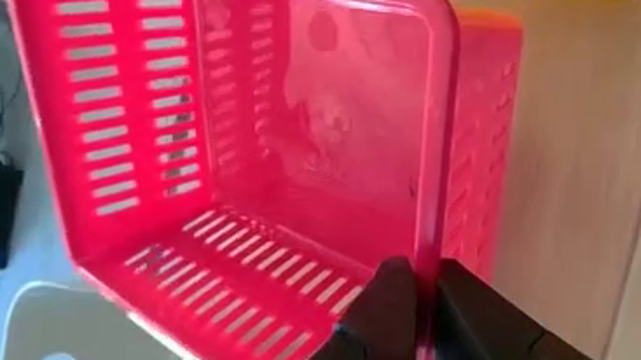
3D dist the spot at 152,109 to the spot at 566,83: 15 cm
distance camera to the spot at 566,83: 19 cm
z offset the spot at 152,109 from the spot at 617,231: 3 cm
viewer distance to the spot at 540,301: 19 cm
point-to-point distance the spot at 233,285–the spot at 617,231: 13 cm
